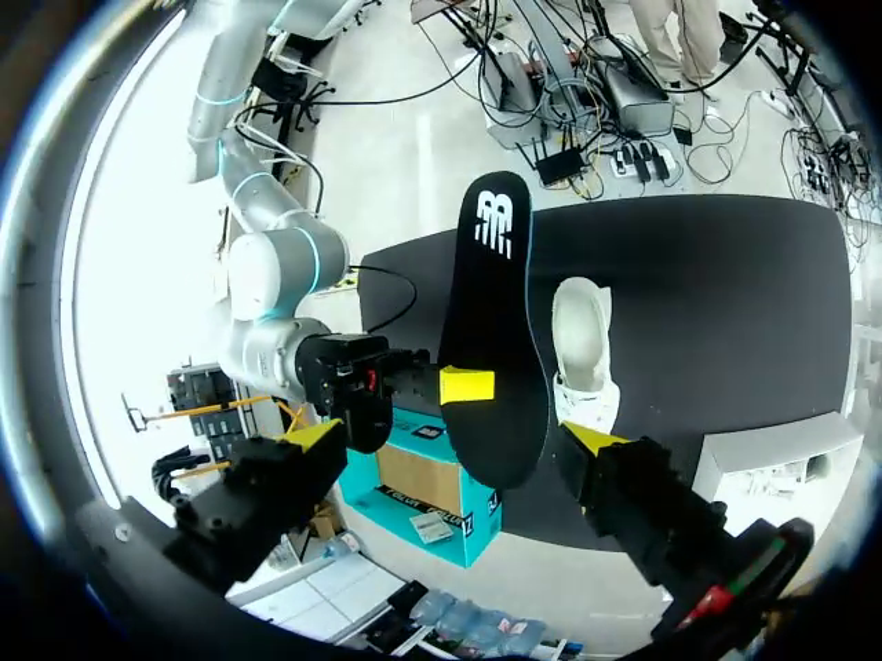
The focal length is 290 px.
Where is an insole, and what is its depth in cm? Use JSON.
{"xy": [498, 434], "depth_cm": 21.0}
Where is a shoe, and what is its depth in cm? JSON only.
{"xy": [586, 393], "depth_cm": 30.7}
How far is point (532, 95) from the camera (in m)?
0.864
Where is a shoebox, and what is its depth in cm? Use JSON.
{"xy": [411, 485], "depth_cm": 70.5}
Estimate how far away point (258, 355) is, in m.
0.265
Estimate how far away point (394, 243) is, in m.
1.709
